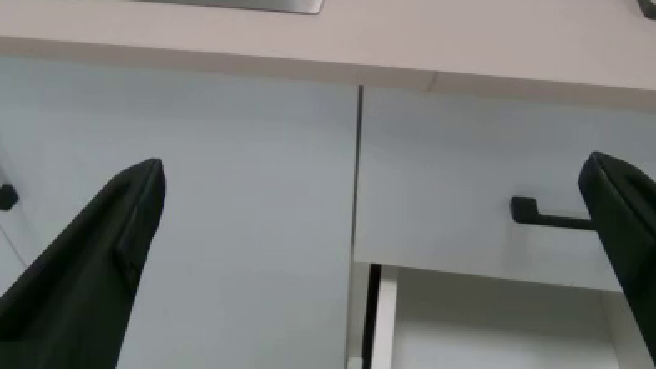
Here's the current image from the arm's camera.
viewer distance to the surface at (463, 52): 379 millimeters.
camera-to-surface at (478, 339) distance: 648 millimeters.
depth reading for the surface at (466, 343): 646 millimeters.
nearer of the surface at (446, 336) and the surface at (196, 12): The surface at (196, 12).
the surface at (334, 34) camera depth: 398 millimeters.
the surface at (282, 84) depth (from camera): 397 millimeters.
